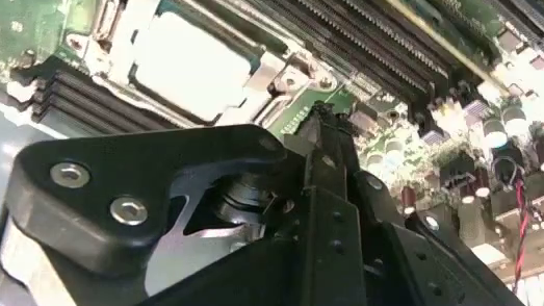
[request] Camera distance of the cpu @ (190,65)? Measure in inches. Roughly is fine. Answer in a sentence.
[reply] In this image, the depth of the cpu @ (190,65) is roughly 6 inches.
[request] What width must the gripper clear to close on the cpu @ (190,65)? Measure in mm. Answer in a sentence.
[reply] The cpu @ (190,65) is roughly 44 millimeters across.
